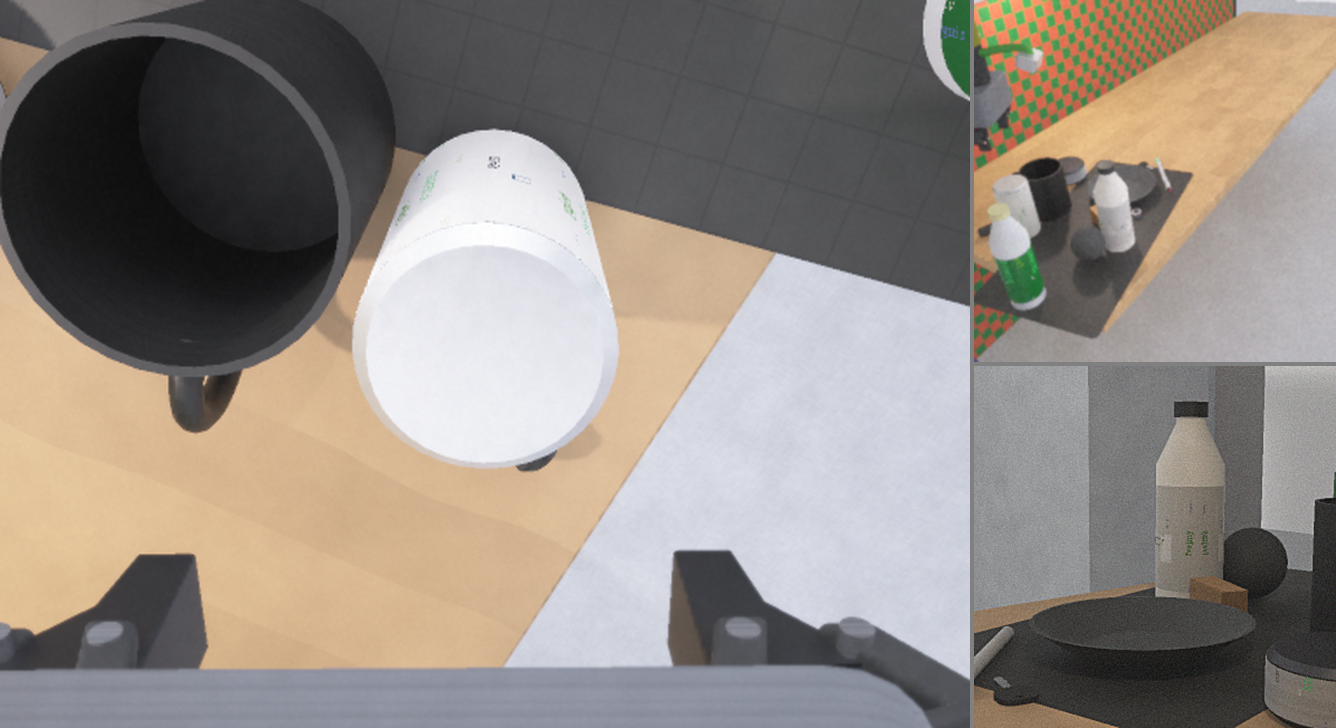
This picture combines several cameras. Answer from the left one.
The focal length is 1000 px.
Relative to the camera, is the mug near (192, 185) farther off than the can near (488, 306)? yes
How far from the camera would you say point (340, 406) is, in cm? 38.9 cm
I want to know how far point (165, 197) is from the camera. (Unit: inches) 13.8 in
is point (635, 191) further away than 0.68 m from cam no
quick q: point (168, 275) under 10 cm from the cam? no
